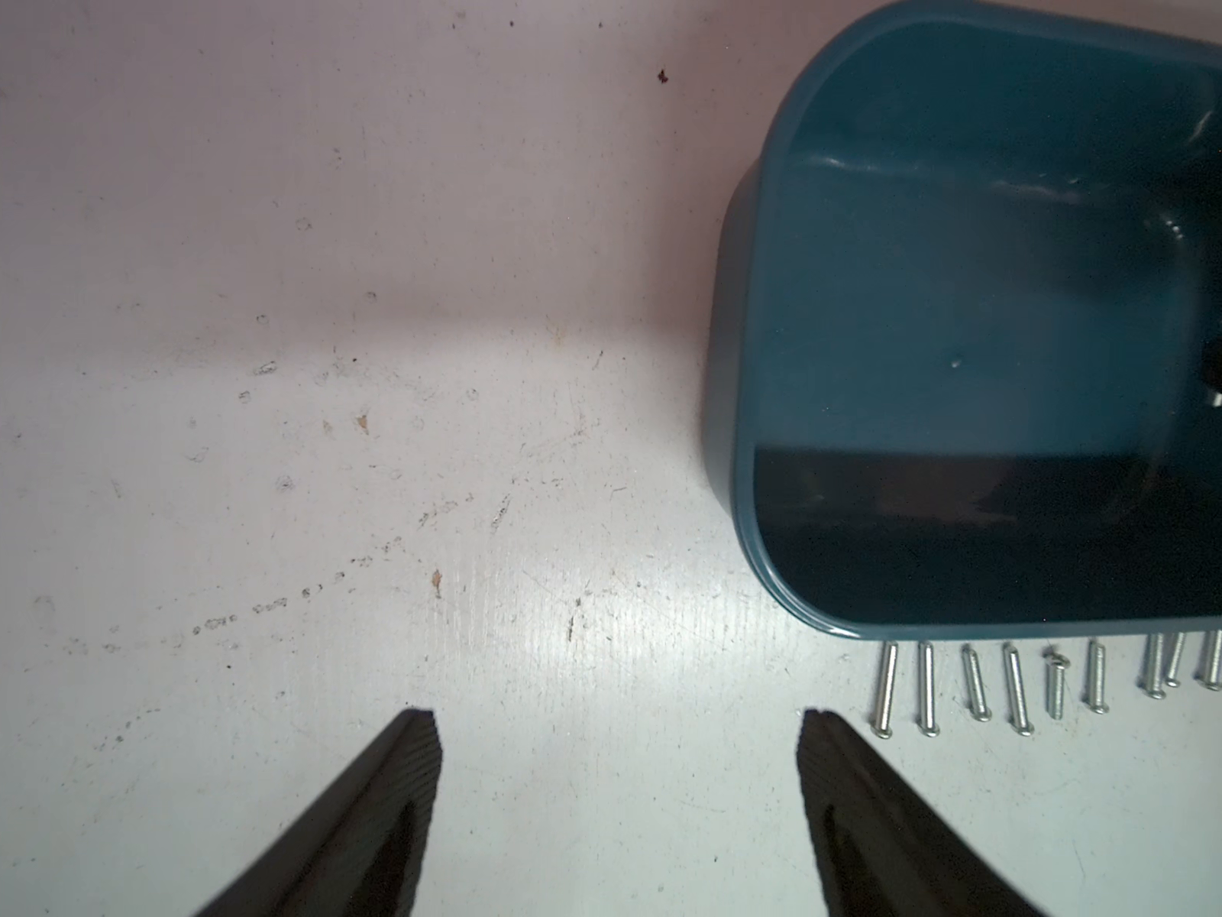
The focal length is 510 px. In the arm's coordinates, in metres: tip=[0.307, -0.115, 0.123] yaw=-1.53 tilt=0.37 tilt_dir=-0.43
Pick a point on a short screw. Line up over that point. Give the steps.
Short screw: at (890, 673)
Going straight down, the gripper lands at: (565, 544)
Error right in the image ≈ 0.149 m
Error up in the image ≈ -0.068 m
Image right, in the arm's axes = (cos(yaw), sin(yaw)) = (cos(-1.53), sin(-1.53)) = (0.041, -0.999)
Image up, in the arm's axes = (-sin(yaw), cos(yaw)) = (0.999, 0.041)
Move = error right × image right + error up × image up = 0.149 × (0.041, -0.999) + (-0.068) × (0.999, 0.041) = (-0.062, -0.152) m
Goal = tip + move = (0.307, -0.115) + (-0.062, -0.152) = (0.245, -0.267) m
Length of the move = √((-0.062)² + (-0.152)²) = 0.164 m
Lined up before the move (within 0.02 m)? 0.164 ≥ 0.02, so no
